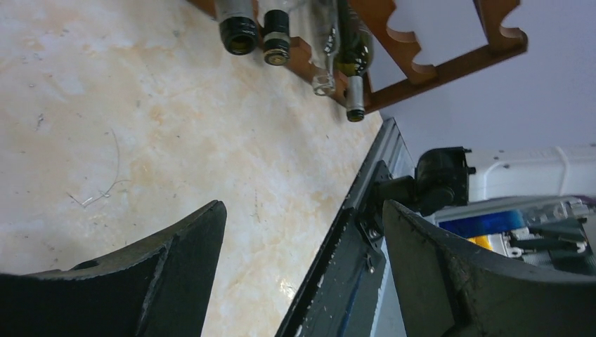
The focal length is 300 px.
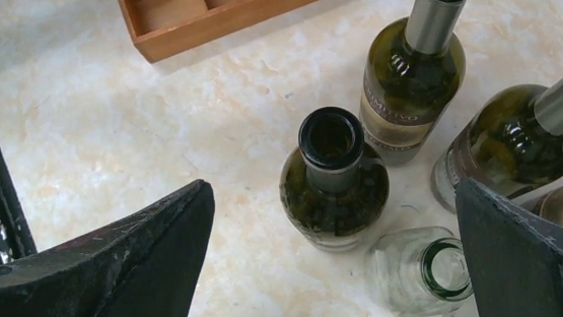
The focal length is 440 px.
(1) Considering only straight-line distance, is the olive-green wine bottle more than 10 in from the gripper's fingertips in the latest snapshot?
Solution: Nope.
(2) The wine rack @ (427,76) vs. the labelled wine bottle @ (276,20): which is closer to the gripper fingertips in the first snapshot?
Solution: The labelled wine bottle.
